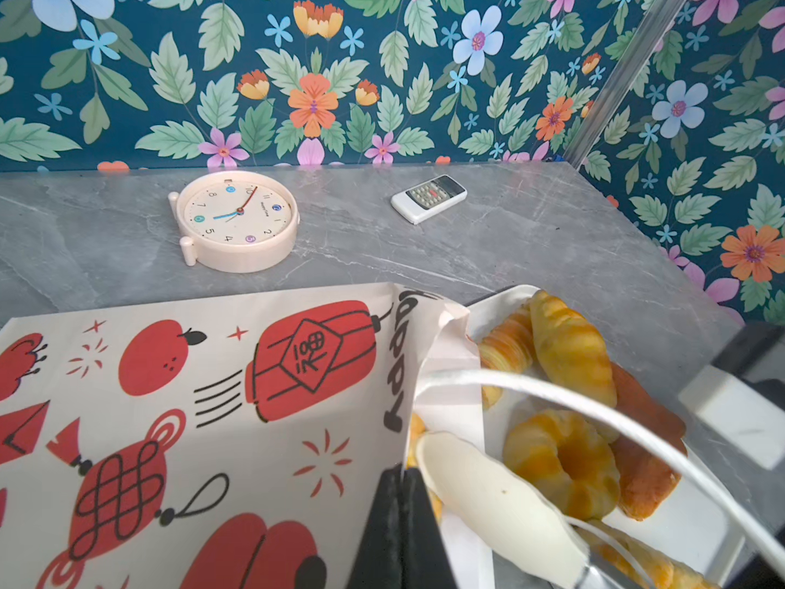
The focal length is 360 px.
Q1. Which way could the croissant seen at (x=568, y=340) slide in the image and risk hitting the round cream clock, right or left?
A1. Left.

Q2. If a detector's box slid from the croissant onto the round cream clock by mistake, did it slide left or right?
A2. Left.

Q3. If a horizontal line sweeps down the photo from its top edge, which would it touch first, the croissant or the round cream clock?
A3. The round cream clock.

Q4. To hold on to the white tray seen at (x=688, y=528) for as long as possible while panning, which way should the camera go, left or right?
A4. Right.

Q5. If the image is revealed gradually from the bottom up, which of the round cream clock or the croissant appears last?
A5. The round cream clock.

